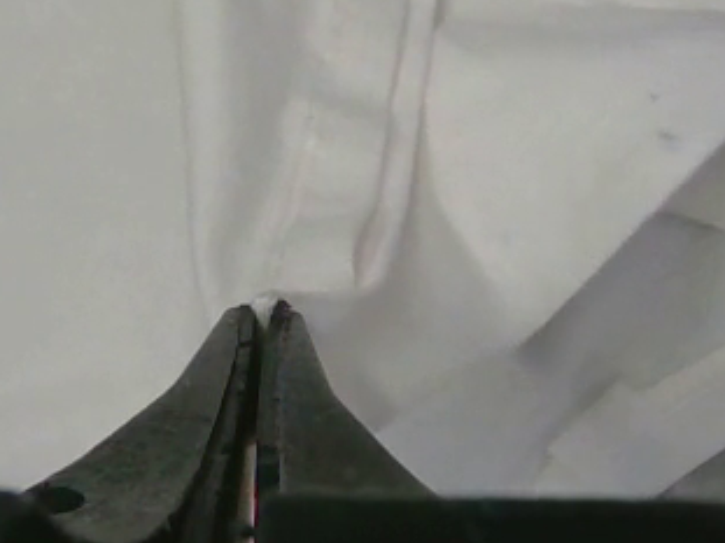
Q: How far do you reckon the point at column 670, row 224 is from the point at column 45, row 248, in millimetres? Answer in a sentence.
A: Measured point to point, the point at column 670, row 224 and the point at column 45, row 248 are 185 millimetres apart.
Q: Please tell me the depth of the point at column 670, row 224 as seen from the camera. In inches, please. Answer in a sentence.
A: The z-distance from the camera to the point at column 670, row 224 is 10.6 inches.
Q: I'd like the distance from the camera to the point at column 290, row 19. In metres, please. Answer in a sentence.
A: In this image, the depth of the point at column 290, row 19 is roughly 0.230 metres.
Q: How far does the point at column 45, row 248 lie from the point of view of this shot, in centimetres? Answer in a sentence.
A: Measured from the camera, the point at column 45, row 248 is 27.3 centimetres away.
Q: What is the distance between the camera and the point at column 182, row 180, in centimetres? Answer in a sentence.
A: The distance between the lens and the point at column 182, row 180 is 27.0 centimetres.
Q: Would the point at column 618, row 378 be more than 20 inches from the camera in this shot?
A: No.
